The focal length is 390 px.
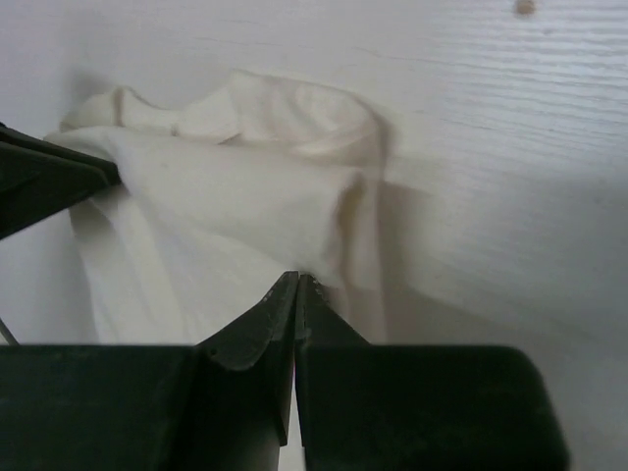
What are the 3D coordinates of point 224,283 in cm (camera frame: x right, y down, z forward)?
(-5.2, 2.4, 22.3)

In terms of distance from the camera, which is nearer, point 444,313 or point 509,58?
point 509,58

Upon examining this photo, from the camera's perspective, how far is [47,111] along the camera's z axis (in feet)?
1.22

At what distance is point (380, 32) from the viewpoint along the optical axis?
153 millimetres

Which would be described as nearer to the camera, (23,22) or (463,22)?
(463,22)

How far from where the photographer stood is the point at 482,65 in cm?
13.3

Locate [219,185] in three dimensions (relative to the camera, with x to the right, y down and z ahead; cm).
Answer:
(-4.9, -2.9, 19.9)

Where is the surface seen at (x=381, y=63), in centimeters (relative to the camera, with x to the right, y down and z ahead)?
(2.7, -7.2, 15.5)

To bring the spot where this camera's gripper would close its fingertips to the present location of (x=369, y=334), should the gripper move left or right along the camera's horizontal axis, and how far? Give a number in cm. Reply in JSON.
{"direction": "right", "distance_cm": 3.1}

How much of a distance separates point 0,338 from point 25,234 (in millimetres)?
301

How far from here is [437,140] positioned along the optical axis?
0.483ft

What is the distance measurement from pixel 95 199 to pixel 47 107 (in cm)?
15.9

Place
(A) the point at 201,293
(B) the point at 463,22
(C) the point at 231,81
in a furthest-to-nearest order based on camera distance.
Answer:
(A) the point at 201,293, (C) the point at 231,81, (B) the point at 463,22

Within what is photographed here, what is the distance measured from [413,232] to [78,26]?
31.7cm

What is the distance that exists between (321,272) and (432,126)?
0.07 m

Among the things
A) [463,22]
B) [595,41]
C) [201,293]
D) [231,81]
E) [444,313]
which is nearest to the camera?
[595,41]

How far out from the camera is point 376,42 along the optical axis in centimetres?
15.5

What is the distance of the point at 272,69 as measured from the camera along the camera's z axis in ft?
0.63

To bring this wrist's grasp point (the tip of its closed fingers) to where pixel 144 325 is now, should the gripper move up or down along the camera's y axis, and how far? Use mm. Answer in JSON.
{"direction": "down", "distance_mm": 48}

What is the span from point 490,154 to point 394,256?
0.06m

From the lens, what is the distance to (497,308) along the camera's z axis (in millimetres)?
144

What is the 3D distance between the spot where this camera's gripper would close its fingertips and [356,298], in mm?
34

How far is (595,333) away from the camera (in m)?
0.13

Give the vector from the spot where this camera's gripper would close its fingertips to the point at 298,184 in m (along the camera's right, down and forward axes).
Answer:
(0.000, -0.041, 0.016)

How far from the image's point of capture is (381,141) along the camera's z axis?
0.16m

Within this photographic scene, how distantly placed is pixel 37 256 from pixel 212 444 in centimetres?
54.2

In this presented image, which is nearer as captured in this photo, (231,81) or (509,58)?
(509,58)
